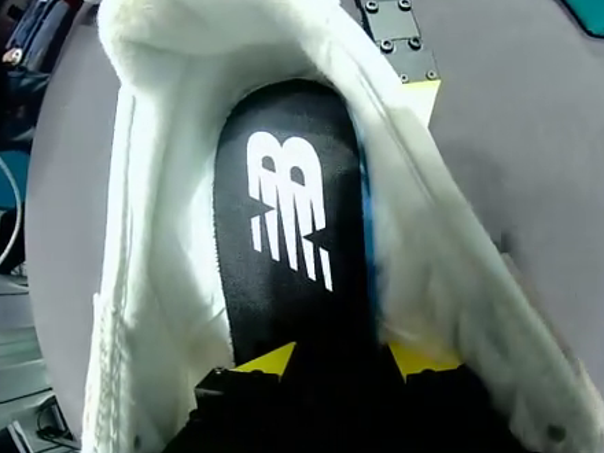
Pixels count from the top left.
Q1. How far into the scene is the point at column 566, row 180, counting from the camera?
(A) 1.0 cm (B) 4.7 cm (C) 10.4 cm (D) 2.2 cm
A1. C

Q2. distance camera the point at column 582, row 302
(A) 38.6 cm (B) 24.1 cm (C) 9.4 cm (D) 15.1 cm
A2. C

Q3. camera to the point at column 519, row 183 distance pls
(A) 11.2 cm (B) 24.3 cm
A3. A

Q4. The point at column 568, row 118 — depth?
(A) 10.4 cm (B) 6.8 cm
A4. A

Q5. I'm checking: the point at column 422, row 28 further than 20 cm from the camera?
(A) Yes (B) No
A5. B

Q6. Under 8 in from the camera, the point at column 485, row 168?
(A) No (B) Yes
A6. B

